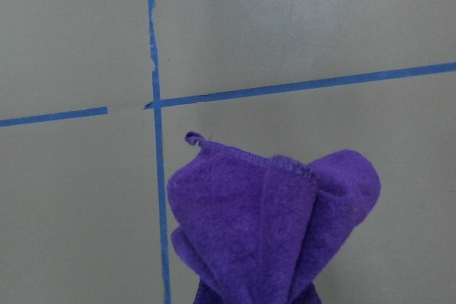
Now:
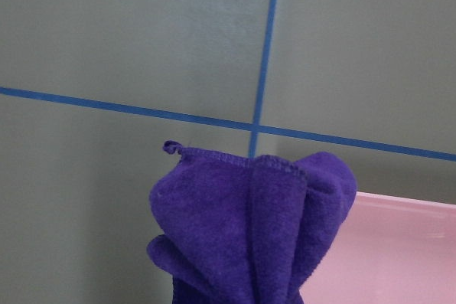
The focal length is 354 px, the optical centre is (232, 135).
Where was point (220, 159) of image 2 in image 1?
moved
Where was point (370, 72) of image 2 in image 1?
out of view
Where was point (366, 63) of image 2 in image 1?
out of view
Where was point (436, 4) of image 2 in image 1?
out of view
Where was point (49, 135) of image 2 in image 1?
[262, 130]
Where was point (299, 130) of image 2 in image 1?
out of view
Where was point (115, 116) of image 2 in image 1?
[324, 93]
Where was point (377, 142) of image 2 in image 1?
out of view
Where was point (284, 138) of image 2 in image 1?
out of view
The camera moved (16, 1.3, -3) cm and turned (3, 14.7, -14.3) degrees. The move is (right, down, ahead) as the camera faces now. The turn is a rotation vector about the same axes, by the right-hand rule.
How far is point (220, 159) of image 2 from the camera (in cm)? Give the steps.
Match in image 1: it moved, so can't triangulate
Depth by eye ≈ 15.7 cm
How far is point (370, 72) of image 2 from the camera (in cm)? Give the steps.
Match in image 1: out of view, so can't triangulate
Depth by eye ≈ 50.6 cm
